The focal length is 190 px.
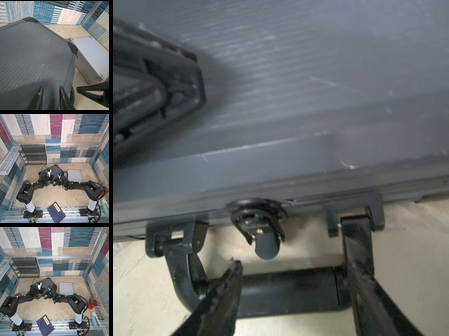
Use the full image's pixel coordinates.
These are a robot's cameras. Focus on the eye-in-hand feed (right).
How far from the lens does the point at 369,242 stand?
0.368ft

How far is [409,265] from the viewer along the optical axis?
0.445 feet

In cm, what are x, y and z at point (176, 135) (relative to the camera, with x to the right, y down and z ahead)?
(-4.4, -1.3, 8.5)

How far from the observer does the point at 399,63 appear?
7.4 centimetres

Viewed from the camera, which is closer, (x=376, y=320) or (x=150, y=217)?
(x=376, y=320)

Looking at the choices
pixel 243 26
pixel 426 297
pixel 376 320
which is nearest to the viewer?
pixel 376 320

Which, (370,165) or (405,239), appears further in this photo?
(405,239)

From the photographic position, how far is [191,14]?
11.9 centimetres

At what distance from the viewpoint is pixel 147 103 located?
69mm

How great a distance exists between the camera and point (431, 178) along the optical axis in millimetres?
89

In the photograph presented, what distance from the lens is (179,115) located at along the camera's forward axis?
0.075 m

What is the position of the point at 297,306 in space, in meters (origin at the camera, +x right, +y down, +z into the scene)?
(0.012, 0.089, 0.130)

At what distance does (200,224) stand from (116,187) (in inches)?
2.39

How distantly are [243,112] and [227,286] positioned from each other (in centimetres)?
6.6

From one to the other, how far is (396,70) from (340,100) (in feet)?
0.086

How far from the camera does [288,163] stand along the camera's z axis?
7.4cm

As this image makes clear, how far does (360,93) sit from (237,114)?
0.170 feet
